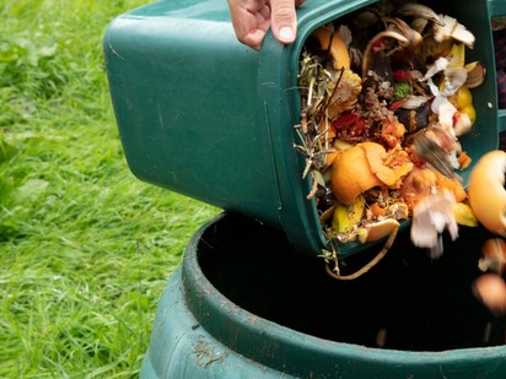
The vector from the compost bin rim at pixel (x=414, y=362) to the orange peel at pixel (x=491, y=194) has a length of twenty-eight centimetres.
